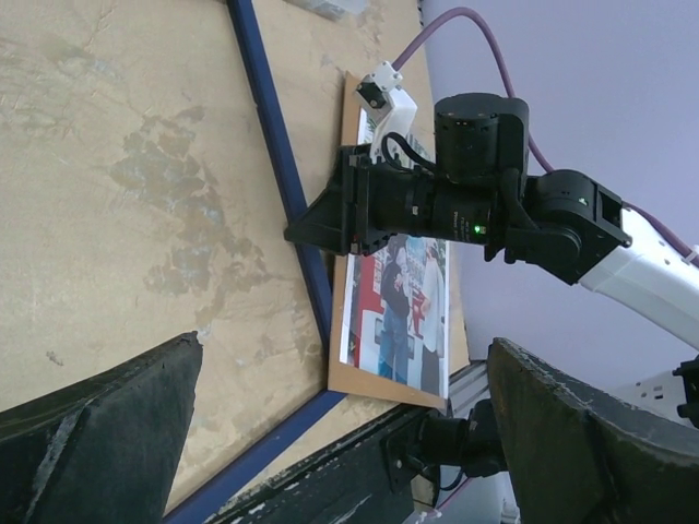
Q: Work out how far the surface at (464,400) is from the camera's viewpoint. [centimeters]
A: 79.0 centimeters
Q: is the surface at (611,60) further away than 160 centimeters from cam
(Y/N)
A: N
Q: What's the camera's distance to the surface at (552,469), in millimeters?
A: 94 millimeters
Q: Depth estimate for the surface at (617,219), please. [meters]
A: 0.357 meters
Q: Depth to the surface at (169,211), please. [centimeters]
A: 38.1 centimeters
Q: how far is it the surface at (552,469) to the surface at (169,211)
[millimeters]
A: 352 millimeters
